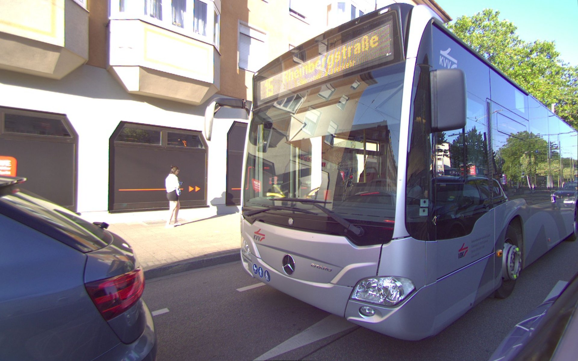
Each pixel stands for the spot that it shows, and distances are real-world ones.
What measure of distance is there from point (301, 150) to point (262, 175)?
2.86 feet

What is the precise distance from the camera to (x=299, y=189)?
188 inches

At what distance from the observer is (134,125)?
28.0 ft

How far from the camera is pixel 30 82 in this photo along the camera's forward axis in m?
6.99

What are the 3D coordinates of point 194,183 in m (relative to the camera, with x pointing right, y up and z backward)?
(-2.97, -0.21, -9.78)

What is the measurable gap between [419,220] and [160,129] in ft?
24.7

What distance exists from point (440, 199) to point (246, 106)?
2.58 metres

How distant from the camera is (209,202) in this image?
984 cm

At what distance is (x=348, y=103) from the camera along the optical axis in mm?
2985

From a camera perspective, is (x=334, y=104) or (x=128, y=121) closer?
(x=334, y=104)

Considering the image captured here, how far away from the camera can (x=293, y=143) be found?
4663mm

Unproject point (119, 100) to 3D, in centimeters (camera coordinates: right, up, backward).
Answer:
(-457, 204, -823)

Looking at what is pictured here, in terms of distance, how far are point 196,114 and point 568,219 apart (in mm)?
9953

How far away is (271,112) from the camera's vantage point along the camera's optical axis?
374cm

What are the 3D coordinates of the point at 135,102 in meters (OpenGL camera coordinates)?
(-4.26, 2.04, -8.51)

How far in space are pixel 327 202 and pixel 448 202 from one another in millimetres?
1349

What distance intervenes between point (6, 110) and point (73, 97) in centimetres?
133

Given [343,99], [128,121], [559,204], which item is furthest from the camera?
[128,121]

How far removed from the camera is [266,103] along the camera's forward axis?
389 centimetres

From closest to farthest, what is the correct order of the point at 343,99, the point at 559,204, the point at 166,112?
the point at 343,99 → the point at 559,204 → the point at 166,112

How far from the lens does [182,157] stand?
9517 mm

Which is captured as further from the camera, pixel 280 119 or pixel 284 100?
pixel 280 119

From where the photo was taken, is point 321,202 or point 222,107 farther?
point 222,107
